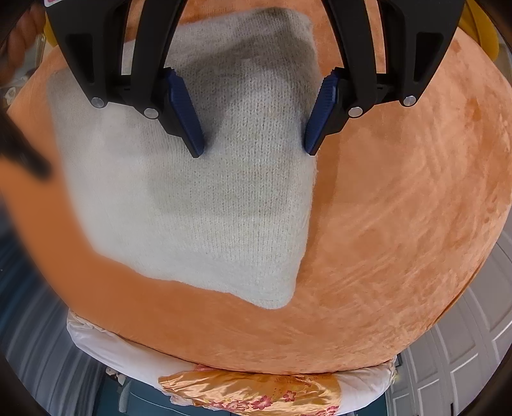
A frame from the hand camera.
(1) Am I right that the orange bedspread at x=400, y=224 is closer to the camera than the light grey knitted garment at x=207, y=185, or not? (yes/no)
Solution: No.
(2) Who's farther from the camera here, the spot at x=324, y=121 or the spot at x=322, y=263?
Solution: That would be the spot at x=322, y=263.
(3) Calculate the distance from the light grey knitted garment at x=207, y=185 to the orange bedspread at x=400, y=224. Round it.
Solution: Roughly 9 inches in a straight line.
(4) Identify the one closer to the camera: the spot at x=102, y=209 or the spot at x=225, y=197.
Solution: the spot at x=225, y=197
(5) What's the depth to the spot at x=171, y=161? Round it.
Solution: Roughly 5 inches from the viewpoint.
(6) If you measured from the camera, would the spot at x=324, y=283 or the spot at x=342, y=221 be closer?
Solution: The closer one is the spot at x=342, y=221.
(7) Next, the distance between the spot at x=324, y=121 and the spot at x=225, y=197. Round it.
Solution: Looks like 3 inches.
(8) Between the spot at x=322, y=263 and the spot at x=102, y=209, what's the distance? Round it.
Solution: ~10 inches
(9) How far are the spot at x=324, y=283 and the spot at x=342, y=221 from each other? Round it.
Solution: Somewhere around 4 inches.
